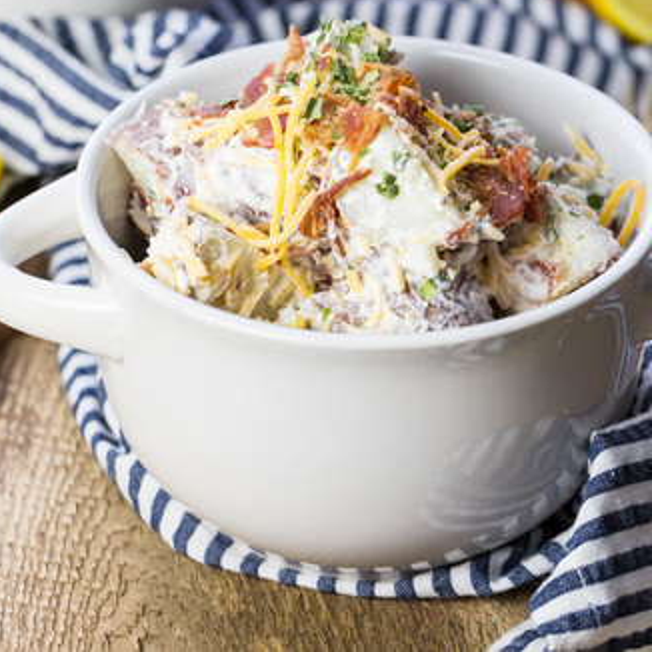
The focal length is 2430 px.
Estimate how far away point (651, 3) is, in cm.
73.8
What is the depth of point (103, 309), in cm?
53.4
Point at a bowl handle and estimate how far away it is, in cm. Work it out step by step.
Position in the image: (35, 293)
Edge pixels: (5, 211), (117, 361)
Span in pixels = √((117 - 5)² + (361 - 211)²) = 187 px
Physical span ≈ 4.1 cm
Depth = focal length · physical span / span in pixels = 2430 · 4.1 / 187 = 53.3 cm
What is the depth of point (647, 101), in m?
0.71
